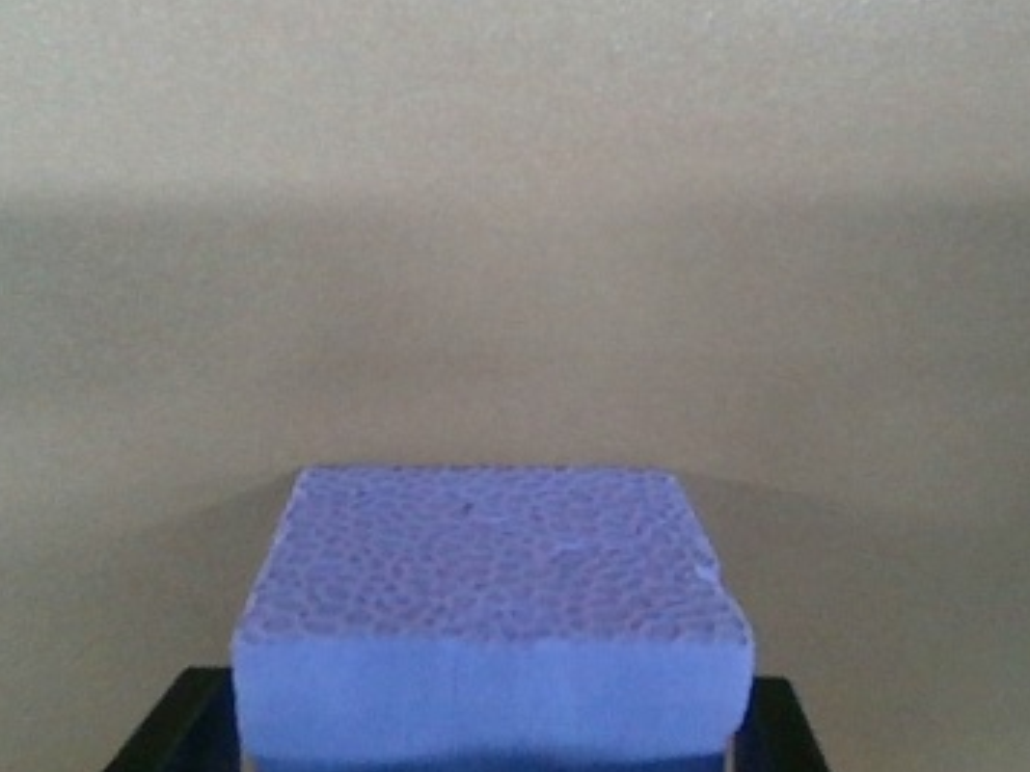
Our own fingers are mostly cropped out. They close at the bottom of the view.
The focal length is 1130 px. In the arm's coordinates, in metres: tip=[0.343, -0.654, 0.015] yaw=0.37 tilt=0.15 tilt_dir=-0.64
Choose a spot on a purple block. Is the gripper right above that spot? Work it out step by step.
Purple block: at (490, 591)
Where the gripper would land: (485, 754)
Gap right in the image ≈ 0.002 m
Gap up in the image ≈ 0.038 m
Image right, in the arm's axes = (cos(yaw), sin(yaw)) = (cos(0.37), sin(0.37)) = (0.932, 0.362)
Image up, in the arm's axes = (-sin(yaw), cos(yaw)) = (-0.362, 0.932)
Move = gap right · image right + gap up · image up = 0.002 · (0.932, 0.362) + 0.038 · (-0.362, 0.932) = (-0.012, 0.036) m
New position = tip + move = (0.343, -0.654) + (-0.012, 0.036) = (0.331, -0.618) m
Distance to move = √((-0.012)² + 0.036²) = 0.038 m
Lined up (within 0.02 m)? 0.038 ≥ 0.02, so no
